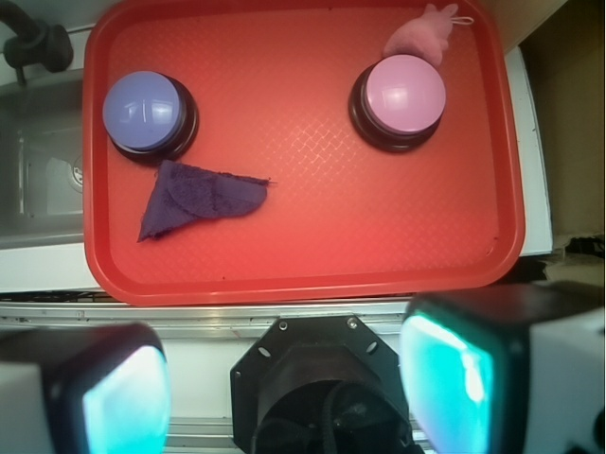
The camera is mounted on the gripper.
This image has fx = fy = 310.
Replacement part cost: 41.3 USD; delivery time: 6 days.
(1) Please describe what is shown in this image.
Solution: A gripper is positioned over a red tray that holds a blue-topped button, a pink-topped button, a dark purple cloth and a small soft-looking pink object with a loop, with part of a grey sink visible to the left.
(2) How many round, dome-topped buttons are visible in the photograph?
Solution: Two
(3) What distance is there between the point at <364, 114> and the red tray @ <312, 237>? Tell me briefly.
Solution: About 11.7 centimeters, straight-line.
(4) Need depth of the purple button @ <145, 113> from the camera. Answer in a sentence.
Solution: Its depth is about 25.9 centimeters.
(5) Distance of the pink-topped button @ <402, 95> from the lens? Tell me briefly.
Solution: Maybe 25.6 centimeters.
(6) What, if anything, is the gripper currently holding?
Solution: Nothing
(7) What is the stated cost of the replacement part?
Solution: 41.3 USD
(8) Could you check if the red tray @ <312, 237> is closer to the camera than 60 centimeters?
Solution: yep
